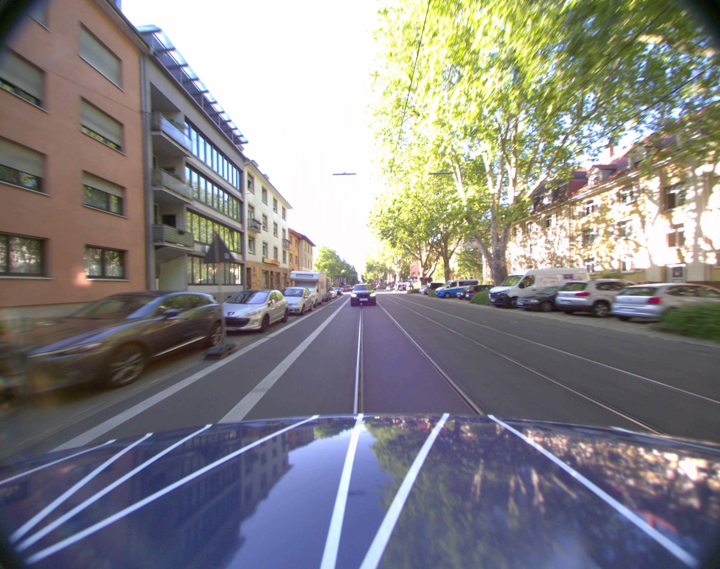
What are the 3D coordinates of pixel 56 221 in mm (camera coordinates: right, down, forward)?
(-10748, -2334, 8925)

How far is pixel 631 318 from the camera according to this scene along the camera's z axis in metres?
9.20

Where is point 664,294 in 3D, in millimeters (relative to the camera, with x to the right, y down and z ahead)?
(10384, 235, 8674)

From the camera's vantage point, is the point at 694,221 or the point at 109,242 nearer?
the point at 109,242

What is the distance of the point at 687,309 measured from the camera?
27.8 feet

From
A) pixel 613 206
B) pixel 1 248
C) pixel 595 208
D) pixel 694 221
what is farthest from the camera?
pixel 595 208

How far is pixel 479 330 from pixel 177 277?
54.1 feet

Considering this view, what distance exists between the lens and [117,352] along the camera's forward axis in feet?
13.1

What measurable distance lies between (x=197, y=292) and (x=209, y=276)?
2.16 metres

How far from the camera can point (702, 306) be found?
27.9ft

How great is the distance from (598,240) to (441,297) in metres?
15.3

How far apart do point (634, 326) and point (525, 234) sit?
28697 millimetres

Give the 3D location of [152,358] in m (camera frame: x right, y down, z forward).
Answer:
(-3.95, 1.35, 4.79)

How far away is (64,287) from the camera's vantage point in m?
9.13

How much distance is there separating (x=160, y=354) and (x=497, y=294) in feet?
54.3

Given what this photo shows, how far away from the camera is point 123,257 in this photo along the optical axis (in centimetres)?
1150

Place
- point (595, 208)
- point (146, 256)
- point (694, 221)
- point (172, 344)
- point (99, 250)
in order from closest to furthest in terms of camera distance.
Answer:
point (172, 344), point (99, 250), point (146, 256), point (694, 221), point (595, 208)

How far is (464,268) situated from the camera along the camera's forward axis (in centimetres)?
4985

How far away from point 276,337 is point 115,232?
9.12 meters

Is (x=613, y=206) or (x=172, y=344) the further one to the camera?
(x=613, y=206)

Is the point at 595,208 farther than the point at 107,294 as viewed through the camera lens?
Yes

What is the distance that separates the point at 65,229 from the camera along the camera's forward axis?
918cm

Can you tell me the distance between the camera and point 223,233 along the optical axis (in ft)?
65.9
